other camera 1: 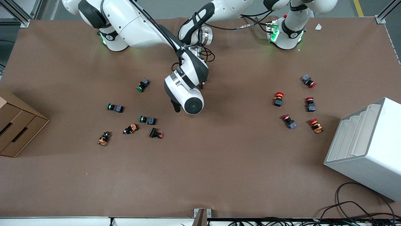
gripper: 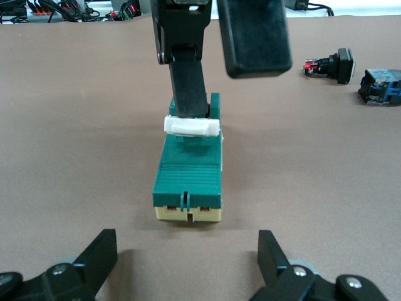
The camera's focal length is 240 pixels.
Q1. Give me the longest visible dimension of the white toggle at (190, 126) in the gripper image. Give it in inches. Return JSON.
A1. {"answer_in": 1.5}

